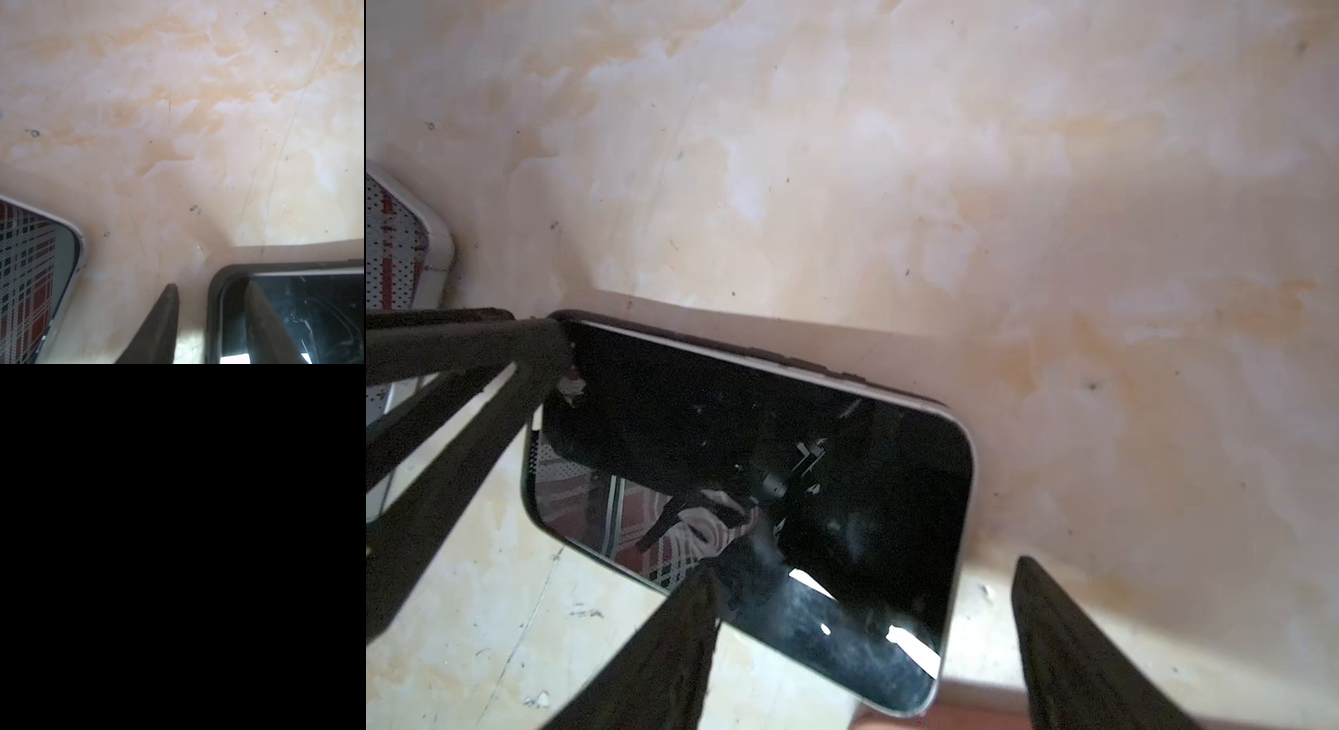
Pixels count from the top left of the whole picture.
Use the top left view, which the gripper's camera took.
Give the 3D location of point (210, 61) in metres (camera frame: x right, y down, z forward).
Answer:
(0.015, -0.059, 0.106)

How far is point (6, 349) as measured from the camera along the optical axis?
0.289 feet

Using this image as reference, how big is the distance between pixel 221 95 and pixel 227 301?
96mm

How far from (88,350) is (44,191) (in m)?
0.069

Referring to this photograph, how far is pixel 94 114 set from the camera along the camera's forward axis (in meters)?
0.102

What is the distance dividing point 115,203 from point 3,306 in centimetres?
5.2

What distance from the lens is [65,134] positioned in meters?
0.102

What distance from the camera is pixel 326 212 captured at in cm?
10.6

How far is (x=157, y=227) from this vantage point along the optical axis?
4.02 inches

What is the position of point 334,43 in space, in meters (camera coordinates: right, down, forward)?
(0.091, -0.078, 0.110)

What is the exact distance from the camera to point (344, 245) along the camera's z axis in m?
0.106

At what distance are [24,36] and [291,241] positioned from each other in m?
0.159

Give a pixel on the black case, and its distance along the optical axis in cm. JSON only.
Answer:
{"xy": [212, 315], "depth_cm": 9.7}

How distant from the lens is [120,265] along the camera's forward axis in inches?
3.97

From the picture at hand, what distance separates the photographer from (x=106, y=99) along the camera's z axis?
103 mm
